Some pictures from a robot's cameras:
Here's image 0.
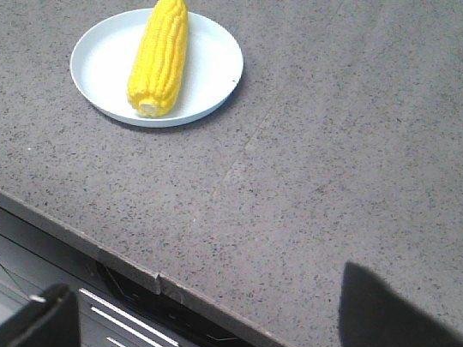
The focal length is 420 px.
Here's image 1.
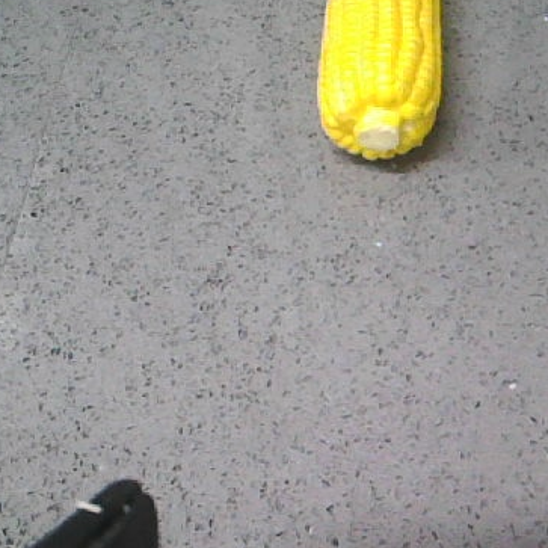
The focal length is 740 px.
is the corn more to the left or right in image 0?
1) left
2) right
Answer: 1
